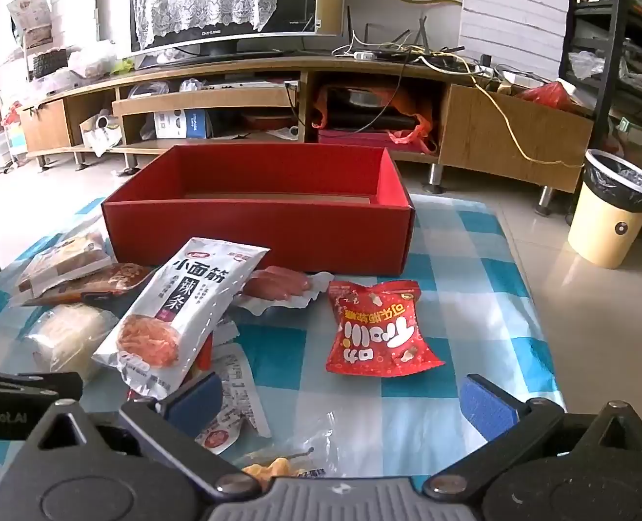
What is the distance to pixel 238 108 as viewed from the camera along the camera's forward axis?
119.2cm

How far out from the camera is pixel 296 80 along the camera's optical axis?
93.5cm

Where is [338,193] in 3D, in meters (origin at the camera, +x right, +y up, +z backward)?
(0.022, 0.087, -0.463)

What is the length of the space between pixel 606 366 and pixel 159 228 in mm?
789

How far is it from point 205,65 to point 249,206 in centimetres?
95.8

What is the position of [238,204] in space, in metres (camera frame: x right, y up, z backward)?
(-0.066, 0.045, -0.288)

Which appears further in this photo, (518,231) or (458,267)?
(518,231)

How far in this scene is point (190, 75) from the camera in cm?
99.2

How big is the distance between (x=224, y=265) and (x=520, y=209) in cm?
106.2

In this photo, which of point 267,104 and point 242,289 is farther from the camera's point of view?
point 267,104

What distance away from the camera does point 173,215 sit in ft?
0.971

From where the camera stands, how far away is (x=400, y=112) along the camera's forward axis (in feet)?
3.195

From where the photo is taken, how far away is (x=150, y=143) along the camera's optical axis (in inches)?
45.95

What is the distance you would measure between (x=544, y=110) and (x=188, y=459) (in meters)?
1.028

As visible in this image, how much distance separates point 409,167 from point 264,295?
106.1 centimetres

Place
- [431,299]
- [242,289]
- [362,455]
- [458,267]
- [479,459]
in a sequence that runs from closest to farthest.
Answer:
[479,459]
[362,455]
[242,289]
[431,299]
[458,267]

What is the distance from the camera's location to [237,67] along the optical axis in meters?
0.931

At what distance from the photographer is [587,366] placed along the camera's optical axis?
1.792 feet

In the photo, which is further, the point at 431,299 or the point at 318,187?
the point at 318,187

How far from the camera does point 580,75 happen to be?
2.623ft

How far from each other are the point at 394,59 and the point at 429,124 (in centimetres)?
21.9

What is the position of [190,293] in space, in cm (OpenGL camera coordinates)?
(-8.7, -2.1, -23.1)

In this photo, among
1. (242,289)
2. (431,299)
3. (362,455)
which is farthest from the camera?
(431,299)
